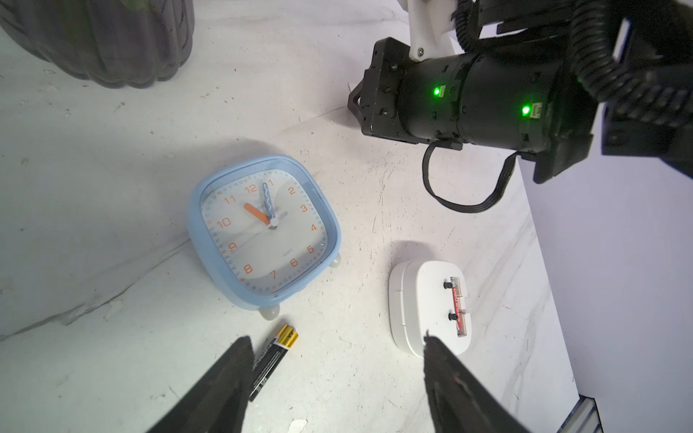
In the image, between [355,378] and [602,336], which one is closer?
[355,378]

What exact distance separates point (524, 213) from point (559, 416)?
35.0cm

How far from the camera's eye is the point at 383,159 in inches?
12.19

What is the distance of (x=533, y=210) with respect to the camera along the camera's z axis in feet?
1.985

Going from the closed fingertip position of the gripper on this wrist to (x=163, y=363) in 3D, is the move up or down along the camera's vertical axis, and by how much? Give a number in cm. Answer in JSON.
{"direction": "down", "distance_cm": 3.7}

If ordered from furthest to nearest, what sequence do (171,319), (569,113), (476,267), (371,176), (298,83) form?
(476,267), (371,176), (298,83), (171,319), (569,113)

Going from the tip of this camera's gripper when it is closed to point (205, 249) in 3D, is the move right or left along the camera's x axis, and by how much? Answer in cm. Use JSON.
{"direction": "left", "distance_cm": 7.8}

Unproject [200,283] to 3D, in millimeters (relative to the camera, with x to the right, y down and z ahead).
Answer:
(-98, 46, 170)

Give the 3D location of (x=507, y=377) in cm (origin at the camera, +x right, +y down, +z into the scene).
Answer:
(24.5, 22.6, 35.7)

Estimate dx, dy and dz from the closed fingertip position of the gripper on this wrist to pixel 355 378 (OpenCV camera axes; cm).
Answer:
(1.3, 9.0, 12.5)

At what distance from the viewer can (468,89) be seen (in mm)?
150

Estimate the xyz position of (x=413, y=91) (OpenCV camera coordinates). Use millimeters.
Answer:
(56, -87, 187)

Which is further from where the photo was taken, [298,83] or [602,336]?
[602,336]

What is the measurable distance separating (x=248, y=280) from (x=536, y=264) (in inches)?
23.40

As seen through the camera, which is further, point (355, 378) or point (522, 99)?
point (355, 378)

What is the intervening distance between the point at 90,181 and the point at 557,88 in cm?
26.6

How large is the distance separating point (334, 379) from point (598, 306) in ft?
2.067

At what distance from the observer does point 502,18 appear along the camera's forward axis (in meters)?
0.126

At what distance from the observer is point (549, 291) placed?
0.518 m

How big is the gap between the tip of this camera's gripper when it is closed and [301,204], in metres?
0.116

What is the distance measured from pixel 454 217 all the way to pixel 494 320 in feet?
0.525

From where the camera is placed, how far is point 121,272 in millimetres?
148

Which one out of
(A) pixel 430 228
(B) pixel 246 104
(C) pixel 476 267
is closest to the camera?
(B) pixel 246 104

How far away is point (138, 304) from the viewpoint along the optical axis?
0.150 meters

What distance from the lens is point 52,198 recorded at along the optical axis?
139 millimetres

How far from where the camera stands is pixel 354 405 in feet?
0.702

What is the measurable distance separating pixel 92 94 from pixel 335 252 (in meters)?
0.189
